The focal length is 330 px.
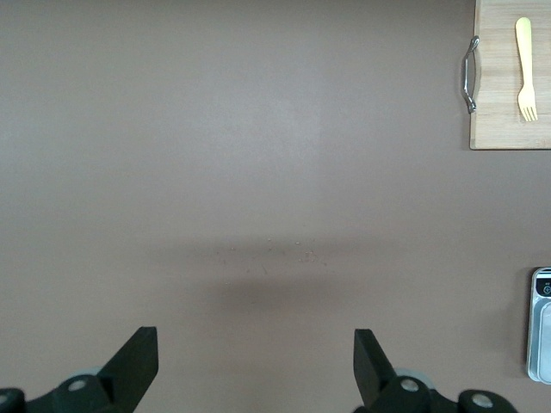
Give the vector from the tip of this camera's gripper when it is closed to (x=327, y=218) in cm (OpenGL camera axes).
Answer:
(9.3, 4.9, -39.9)

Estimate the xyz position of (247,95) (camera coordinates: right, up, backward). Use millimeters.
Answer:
(-50, 187, -540)

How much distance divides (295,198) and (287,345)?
0.261m

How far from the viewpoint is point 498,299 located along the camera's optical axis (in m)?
0.581

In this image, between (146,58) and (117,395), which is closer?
(117,395)

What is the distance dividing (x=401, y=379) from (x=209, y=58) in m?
0.541

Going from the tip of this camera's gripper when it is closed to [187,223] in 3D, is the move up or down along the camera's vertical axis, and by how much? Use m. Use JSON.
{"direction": "up", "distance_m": 0.040}

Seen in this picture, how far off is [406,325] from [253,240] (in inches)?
12.17

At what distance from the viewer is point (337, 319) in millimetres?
583

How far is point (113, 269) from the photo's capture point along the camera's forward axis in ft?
1.875

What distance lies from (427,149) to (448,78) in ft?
0.386

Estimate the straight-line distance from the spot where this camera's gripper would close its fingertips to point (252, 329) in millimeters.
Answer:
446

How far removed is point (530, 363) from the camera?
57.4cm

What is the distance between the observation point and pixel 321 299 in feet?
1.900

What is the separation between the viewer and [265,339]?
0.587 m

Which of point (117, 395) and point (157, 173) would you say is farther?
point (157, 173)

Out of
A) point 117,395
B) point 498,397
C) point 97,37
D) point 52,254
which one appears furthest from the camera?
point 52,254

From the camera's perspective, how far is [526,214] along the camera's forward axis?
56.4cm

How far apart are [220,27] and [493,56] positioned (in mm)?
438

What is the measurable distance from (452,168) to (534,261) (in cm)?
22.1

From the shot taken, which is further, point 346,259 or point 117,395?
point 346,259

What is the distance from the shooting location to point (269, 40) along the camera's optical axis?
0.530 meters

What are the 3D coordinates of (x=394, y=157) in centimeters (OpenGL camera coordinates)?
(19.3, 8.8, -55.2)

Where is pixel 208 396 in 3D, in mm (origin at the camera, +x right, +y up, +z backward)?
(-125, -336, -598)

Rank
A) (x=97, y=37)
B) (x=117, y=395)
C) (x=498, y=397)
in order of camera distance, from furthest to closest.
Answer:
(x=97, y=37), (x=117, y=395), (x=498, y=397)

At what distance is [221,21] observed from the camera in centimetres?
52.7

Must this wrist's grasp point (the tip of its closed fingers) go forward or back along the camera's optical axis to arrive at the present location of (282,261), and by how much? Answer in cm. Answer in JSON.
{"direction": "forward", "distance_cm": 40.7}
